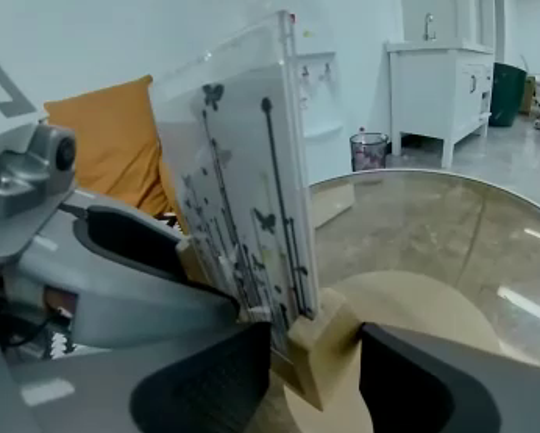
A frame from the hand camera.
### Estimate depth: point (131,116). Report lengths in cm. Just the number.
69.7

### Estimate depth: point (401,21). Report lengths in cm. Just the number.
118.8

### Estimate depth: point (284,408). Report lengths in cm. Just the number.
35.0

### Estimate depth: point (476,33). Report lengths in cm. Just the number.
176.5

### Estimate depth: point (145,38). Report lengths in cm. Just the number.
71.4

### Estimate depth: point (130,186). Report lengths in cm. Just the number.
68.9

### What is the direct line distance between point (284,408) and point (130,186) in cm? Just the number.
70.0

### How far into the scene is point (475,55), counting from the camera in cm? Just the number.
97.6

